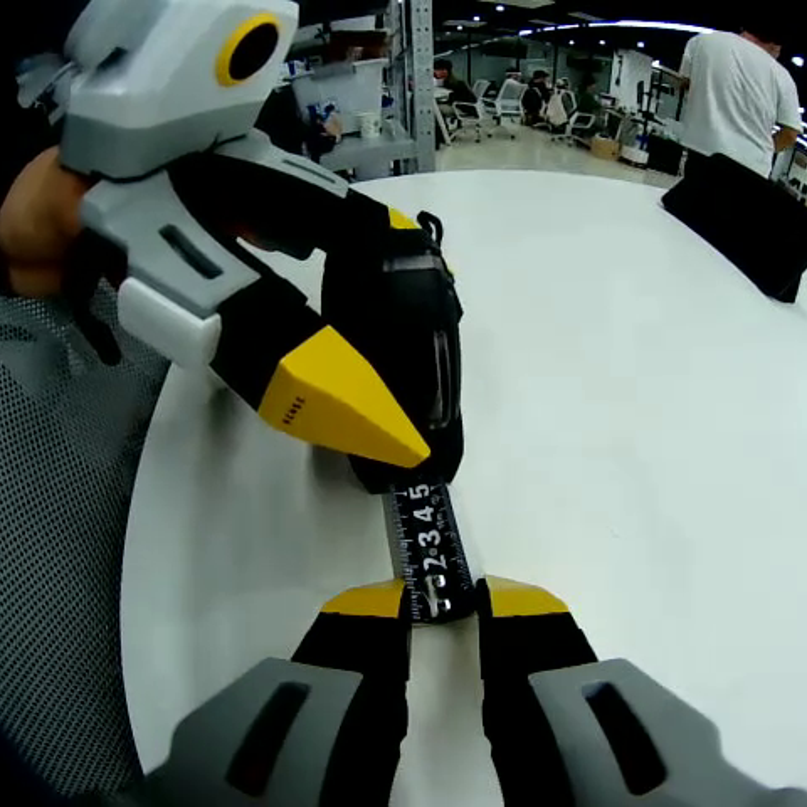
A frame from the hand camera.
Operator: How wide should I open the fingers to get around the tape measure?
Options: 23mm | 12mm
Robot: 23mm
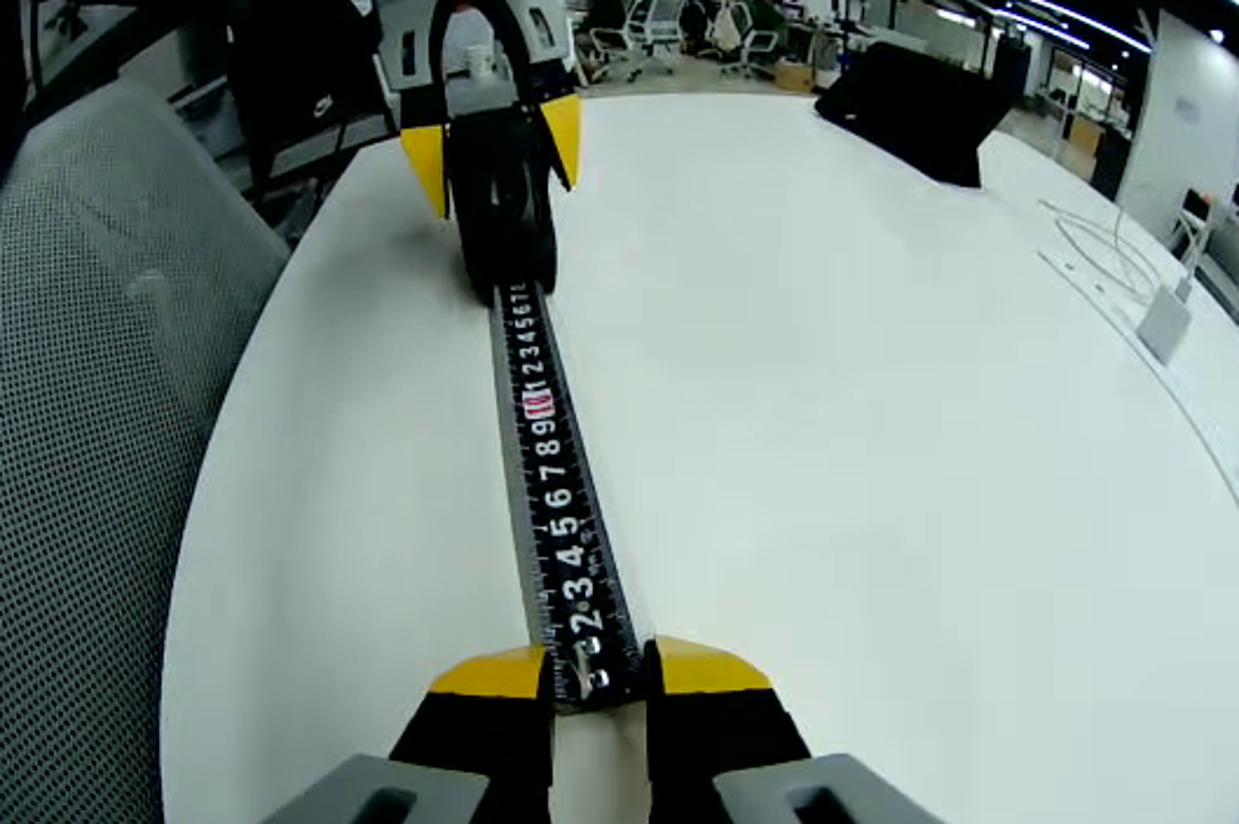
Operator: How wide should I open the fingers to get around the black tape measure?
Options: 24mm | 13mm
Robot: 24mm
